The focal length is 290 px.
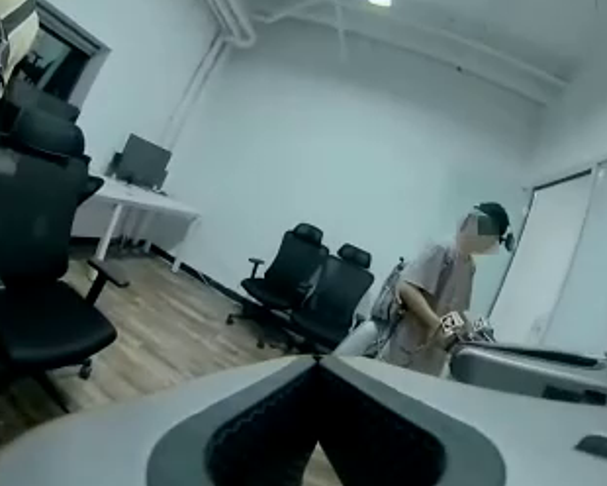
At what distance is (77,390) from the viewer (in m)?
1.194

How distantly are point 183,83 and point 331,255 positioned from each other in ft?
8.282

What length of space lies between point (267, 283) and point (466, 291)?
1.965 m

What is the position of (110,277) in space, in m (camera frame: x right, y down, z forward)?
(-0.850, 0.163, 1.196)

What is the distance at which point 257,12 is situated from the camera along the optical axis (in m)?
2.934

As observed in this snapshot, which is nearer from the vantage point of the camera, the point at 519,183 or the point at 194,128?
the point at 519,183

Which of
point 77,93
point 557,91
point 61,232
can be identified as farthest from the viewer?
point 557,91

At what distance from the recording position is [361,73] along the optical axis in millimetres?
2962

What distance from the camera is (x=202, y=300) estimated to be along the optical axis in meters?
2.967

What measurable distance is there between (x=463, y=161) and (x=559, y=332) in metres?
1.940

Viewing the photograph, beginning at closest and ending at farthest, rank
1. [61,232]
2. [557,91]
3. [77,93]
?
1. [61,232]
2. [77,93]
3. [557,91]

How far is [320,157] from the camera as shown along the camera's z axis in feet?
10.091

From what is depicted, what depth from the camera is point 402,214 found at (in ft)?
9.588

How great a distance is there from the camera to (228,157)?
3.273 metres

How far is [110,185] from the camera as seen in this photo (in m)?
2.311

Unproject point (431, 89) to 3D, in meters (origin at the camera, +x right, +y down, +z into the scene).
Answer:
(1.410, -1.686, 2.821)

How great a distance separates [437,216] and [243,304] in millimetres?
2289

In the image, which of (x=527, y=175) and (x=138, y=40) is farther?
(x=527, y=175)

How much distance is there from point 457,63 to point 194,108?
10.034 feet

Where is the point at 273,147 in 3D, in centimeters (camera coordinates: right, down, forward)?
(-34.6, -105.2, 317.1)

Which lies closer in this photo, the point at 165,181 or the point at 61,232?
the point at 61,232

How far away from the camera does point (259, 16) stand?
279.4 cm

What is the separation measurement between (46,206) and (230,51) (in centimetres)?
310.8
